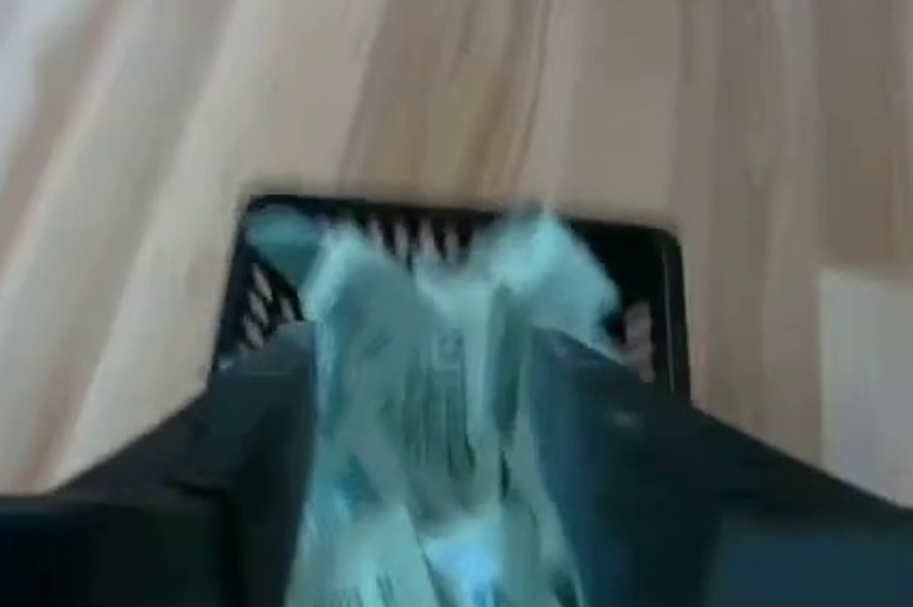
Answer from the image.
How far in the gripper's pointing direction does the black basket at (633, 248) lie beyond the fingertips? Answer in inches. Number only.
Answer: 2.6
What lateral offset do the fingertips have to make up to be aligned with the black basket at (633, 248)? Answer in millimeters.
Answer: right by 56
